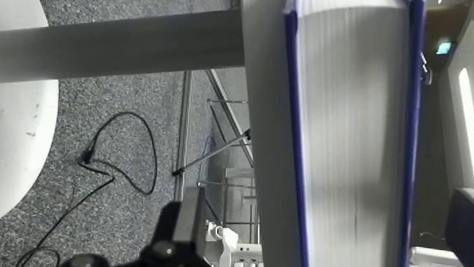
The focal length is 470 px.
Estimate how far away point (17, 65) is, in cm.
77.8
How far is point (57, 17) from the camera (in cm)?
118.1
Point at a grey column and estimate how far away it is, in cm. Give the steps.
Location: (193, 42)
Opposite edges: (100, 23), (104, 75)
Size in the image = √((104 − 100)² + (75 − 23)²) = 52 px
Physical size ≈ 8.2 cm
Distance from the camera = focal length × physical size / size in the image = 470 × 8.2 / 52 = 74.1 cm
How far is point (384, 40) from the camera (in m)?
0.124
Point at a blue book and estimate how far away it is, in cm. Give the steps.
Location: (355, 10)
Opposite edges: (293, 123), (417, 117)
Size in the image = √((417 − 293)² + (123 − 117)²) = 124 px
Physical size ≈ 3.5 cm
Distance from the camera = focal length × physical size / size in the image = 470 × 3.5 / 124 = 13.3 cm
